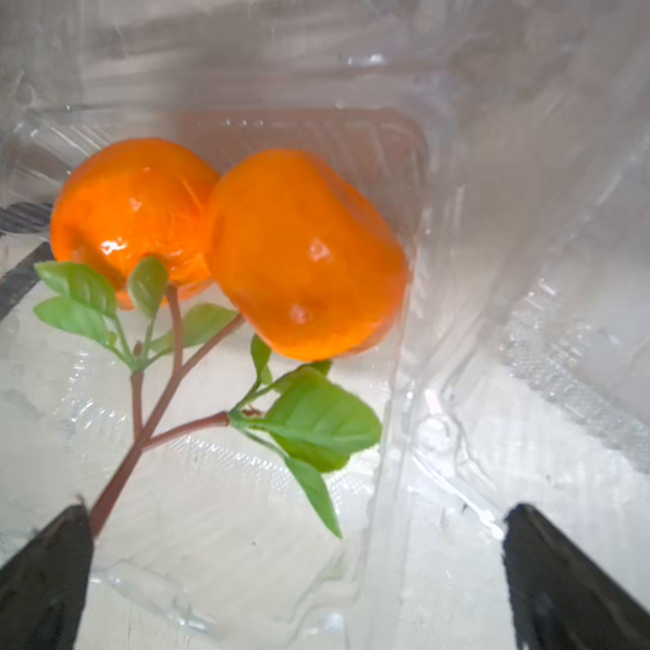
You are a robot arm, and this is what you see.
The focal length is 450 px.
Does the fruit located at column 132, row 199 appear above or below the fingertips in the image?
Above.
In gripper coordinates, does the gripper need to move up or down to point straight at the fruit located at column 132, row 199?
Up.
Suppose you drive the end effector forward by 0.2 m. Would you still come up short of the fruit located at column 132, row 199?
No.
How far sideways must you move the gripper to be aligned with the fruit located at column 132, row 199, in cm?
5.7 cm to the left.
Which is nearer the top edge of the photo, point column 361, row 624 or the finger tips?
The finger tips.
